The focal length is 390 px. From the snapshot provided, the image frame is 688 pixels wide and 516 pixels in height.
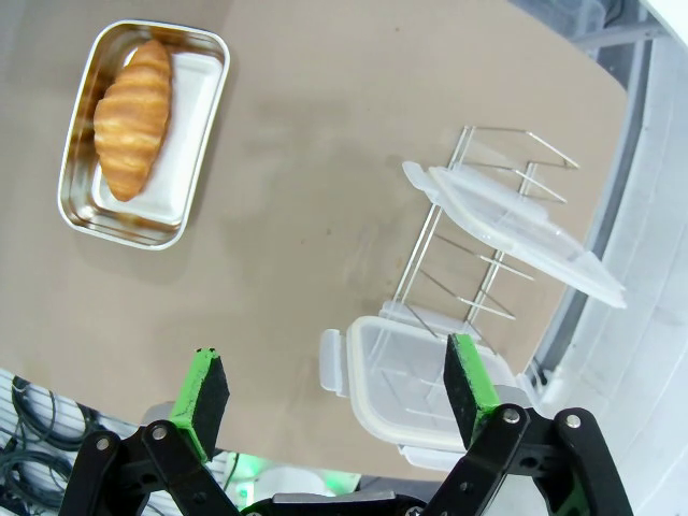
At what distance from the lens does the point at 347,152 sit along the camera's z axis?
0.353 metres

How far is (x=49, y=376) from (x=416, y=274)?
1.443ft

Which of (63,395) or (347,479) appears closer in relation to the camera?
(63,395)

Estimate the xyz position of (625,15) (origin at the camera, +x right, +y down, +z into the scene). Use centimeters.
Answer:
(125.3, -113.1, 117.9)

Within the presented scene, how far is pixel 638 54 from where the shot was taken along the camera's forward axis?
1.287 metres

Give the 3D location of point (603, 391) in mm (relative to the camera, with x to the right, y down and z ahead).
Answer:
(971, 482, 1214)

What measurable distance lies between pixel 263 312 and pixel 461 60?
1.059 feet

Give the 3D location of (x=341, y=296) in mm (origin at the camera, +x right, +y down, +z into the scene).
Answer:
(-7, 31, 385)

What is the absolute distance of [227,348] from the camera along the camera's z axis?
37.8 centimetres

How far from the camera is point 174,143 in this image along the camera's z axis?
32.3 cm

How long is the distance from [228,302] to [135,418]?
0.617ft

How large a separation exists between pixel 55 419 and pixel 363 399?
128.6 cm

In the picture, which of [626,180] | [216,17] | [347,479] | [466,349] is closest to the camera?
[466,349]

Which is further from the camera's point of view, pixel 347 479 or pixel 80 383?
pixel 347 479

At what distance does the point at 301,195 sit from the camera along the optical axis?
14.01 inches

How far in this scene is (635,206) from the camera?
128.2 cm

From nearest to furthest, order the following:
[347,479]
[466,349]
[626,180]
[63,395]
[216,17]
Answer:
[466,349]
[216,17]
[63,395]
[347,479]
[626,180]

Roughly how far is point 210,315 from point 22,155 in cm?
27.3

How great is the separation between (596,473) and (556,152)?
0.410 metres

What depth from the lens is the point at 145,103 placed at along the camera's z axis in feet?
0.873

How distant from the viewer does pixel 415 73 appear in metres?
0.345

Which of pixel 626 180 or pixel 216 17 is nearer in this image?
pixel 216 17

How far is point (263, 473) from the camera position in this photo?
16.68 inches
